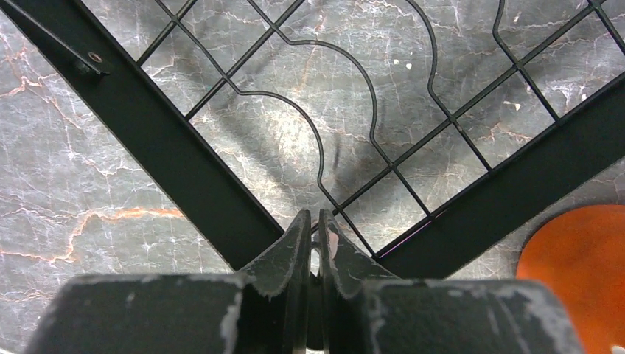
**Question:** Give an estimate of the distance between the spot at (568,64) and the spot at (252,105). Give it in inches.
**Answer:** 6.6 inches

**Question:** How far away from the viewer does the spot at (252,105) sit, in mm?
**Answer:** 187 millimetres

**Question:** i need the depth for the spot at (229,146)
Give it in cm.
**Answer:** 19.4 centimetres

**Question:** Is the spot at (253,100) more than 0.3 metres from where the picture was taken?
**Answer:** no

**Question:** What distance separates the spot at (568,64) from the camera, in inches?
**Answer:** 6.3 inches

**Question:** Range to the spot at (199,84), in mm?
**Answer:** 188 millimetres

